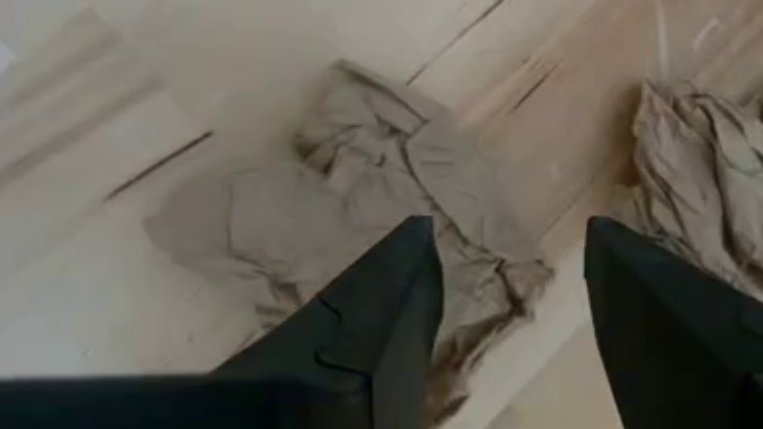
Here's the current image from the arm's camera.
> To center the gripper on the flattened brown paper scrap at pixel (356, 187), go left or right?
left
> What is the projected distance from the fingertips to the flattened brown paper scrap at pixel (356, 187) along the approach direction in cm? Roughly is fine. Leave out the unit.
3
